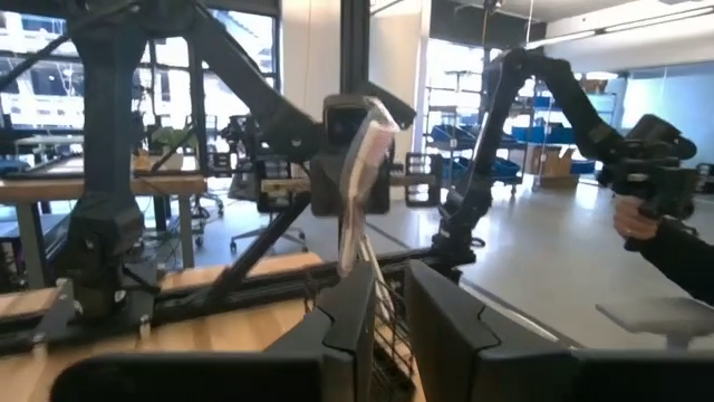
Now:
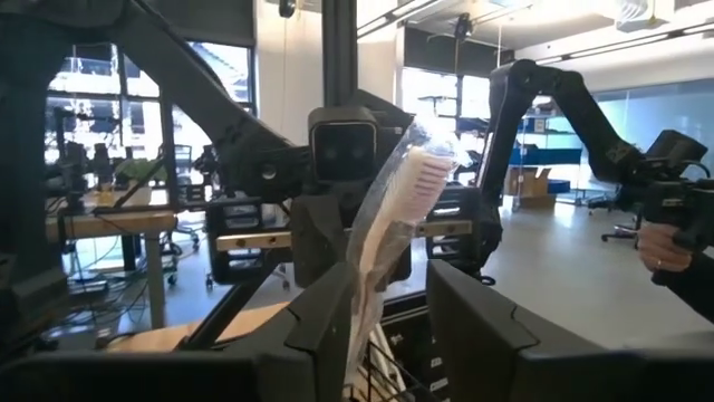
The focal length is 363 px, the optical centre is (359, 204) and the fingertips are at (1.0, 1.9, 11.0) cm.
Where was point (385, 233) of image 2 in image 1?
[360, 172]
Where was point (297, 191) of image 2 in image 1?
[315, 154]
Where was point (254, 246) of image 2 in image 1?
[286, 190]
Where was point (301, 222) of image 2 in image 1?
[317, 174]
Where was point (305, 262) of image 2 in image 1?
[319, 202]
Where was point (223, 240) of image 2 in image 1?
[265, 184]
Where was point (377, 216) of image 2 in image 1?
[354, 165]
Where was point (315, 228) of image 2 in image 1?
[327, 177]
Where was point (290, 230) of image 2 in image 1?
[309, 180]
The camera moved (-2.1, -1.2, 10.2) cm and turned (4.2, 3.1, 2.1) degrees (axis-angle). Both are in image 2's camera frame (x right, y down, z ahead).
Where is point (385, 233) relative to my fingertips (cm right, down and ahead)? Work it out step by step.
Match in image 1: (360, 172)
Lens distortion: small
Without the rotation = (360, 172) rotated by (-4.2, -3.1, -2.1) degrees = (340, 199)
Shift in x = 340 - 385 = -45 px
Pixels from centre = 340 - 359 = -19 px
Depth = (focal length · move right - pixels from centre · move ahead) / shift = (363 · (-2.1) - (-19) · 10.2) / (-45) = (-762.3 - (-193.8)) / (-45) = -568.5 / (-45) = 12.6 cm
Right of the camera = (x - centre x) · depth / focal length = (385 - 359) · 12.6 / 363 = 0.9 cm
Down from the camera = (y - centre y) · depth / focal length = (233 - 204) · 12.6 / 363 = 1.0 cm
Offset = (right, down, depth) - fingertips = (0.9, 1.0, 12.6) - (1.0, 1.9, 11.0) = (-0.1, -0.9, 1.6) cm
Would the fingertips close on that exact spot? no
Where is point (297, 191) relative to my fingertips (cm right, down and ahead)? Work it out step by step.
Match in image 1: (315, 154)
Lens distortion: small
Without the rotation = (315, 154) rotated by (-4.2, -3.1, -2.1) degrees = (294, 183)
Shift in y = 183 - 191 = -8 px, too small to triangulate
Estimated depth ≈ 30.0 cm
Right of the camera = (x - centre x) · depth / focal length = (297 - 359) · 30.0 / 363 = -5.1 cm
Down from the camera = (y - centre y) · depth / focal length = (191 - 204) · 30.0 / 363 = -1.1 cm
Offset = (right, down, depth) - fingertips = (-5.1, -1.1, 30.0) - (1.0, 1.9, 11.0) = (-6.1, -3.0, 19.0) cm
Would the fingertips close on that exact spot? no
